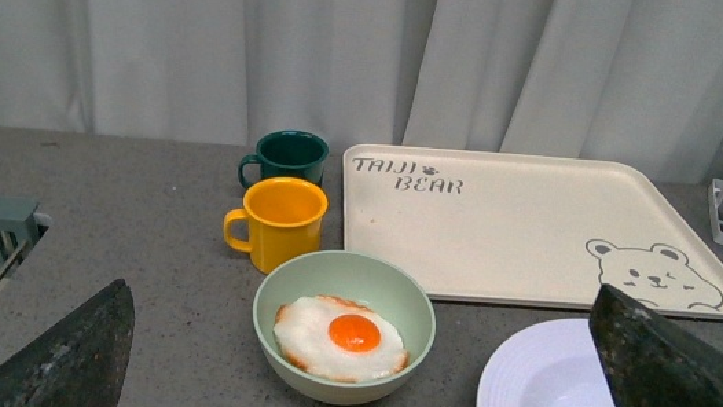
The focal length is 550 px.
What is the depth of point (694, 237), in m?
0.60
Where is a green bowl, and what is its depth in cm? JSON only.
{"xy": [342, 274], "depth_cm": 46.6}
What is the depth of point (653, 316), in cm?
8.7
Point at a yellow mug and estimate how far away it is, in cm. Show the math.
Position in the image: (285, 206)
Edge pixels: (250, 257), (312, 184)
Apparent size = √((312 - 250)² + (257 - 184)²) = 96 px
True size ≈ 9.2 cm
Depth = focal length · true size / apparent size = 550 · 9.2 / 96 = 52.7 cm
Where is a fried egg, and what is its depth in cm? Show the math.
Position in the image: (333, 337)
Edge pixels: (275, 322), (407, 357)
Apparent size = √((407 - 275)² + (357 - 322)²) = 137 px
True size ≈ 10.5 cm
Depth = focal length · true size / apparent size = 550 · 10.5 / 137 = 42.2 cm
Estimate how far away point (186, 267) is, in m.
0.53
